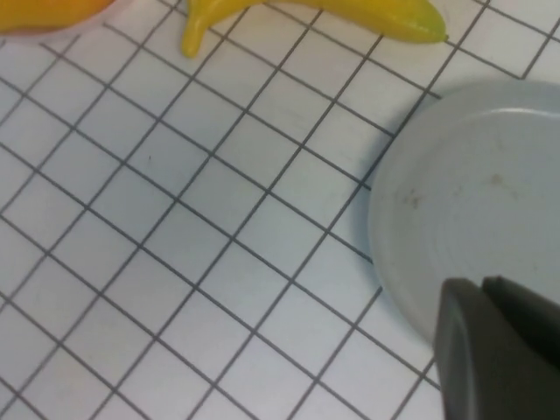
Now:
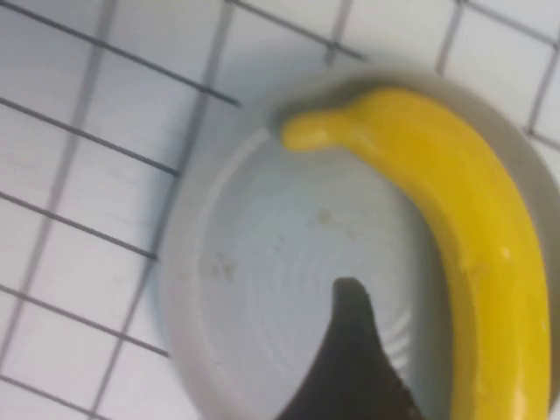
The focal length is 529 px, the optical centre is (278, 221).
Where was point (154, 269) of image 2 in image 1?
[359, 192]
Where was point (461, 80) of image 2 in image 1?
out of view
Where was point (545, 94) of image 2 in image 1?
out of view
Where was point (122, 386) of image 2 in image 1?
[317, 266]
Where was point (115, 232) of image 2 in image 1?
[341, 164]
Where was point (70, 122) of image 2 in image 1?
[334, 96]
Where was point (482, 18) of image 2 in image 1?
out of view
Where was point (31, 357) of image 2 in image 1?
[264, 231]
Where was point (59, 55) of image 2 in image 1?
[339, 55]
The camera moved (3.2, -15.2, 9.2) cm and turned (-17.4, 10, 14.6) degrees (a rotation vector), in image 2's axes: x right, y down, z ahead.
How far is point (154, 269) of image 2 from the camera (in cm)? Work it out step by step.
Match in image 1: (359, 192)
Lens distortion: small
With the camera's turn undone = (359, 192) rotated by (17.4, -10, -14.6) degrees = (237, 16)
Shift in y = 16 - 269 = -253 px
Pixels from centre = 16 - 221 = -205 px
Depth = (focal length × move down - pixels from centre × move ahead) / shift = (529 × (-15.2) - (-205) × 9.2) / (-253) = (-8040.8 - (-1886)) / (-253) = -6154.8 / (-253) = 24.3 cm
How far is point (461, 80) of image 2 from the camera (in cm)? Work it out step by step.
Match in image 1: out of view, so can't triangulate
Depth by eye ≈ 24.3 cm
